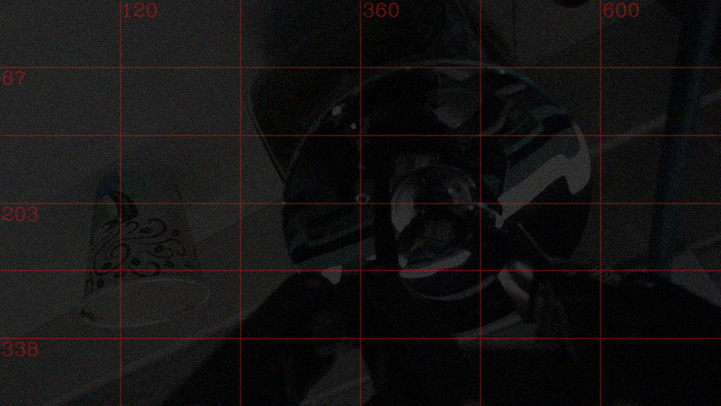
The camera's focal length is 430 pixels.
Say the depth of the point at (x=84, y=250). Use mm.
437

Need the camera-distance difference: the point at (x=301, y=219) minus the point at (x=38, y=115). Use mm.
-97

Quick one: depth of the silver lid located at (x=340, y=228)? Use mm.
192

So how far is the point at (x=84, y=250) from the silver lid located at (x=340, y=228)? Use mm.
367

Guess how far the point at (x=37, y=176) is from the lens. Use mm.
333

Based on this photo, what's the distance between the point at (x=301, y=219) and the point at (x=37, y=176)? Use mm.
265

